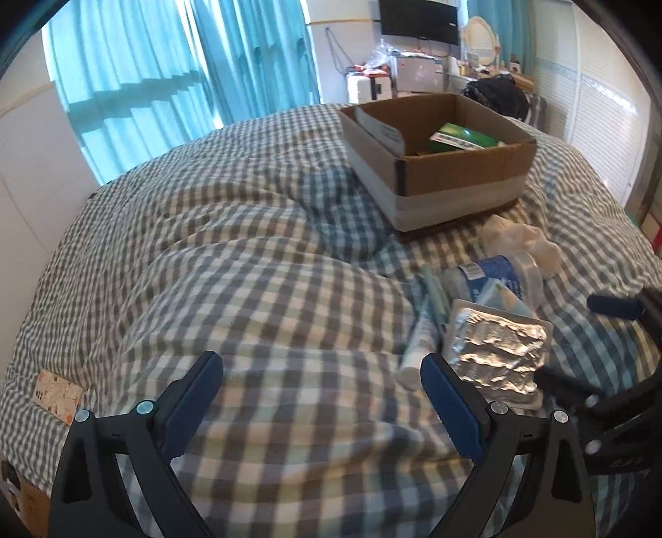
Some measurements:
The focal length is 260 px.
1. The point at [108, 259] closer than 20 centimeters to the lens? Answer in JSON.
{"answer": false}
